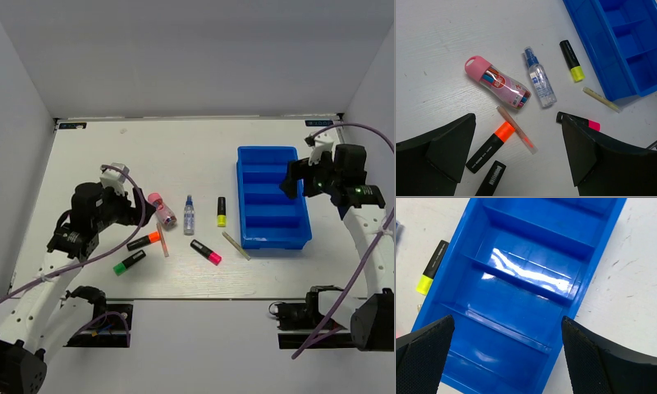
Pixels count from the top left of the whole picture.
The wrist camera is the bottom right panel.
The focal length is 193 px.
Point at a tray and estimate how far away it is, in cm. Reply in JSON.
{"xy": [591, 271], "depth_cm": 24.5}
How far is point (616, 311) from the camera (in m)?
0.318
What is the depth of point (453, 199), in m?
0.365
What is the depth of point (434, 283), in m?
0.271
